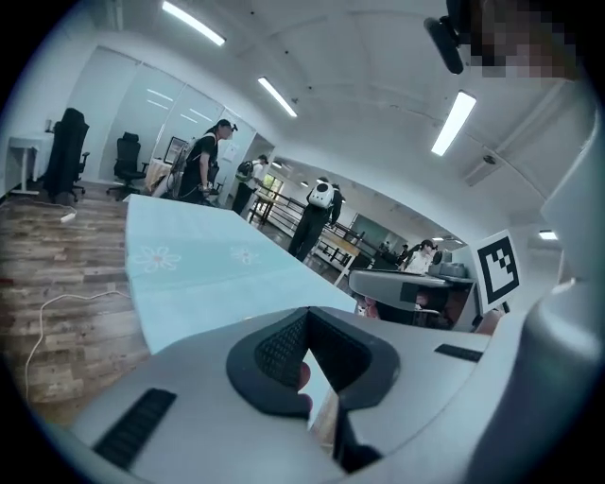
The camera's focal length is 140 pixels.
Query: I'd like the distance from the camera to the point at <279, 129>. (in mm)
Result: 3740 mm
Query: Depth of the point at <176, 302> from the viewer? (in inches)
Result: 10.4 in
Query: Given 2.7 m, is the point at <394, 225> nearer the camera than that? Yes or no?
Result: no
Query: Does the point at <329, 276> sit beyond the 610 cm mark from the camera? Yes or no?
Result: no
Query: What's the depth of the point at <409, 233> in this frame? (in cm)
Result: 368.8 cm
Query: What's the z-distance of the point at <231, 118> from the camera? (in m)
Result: 2.569 m
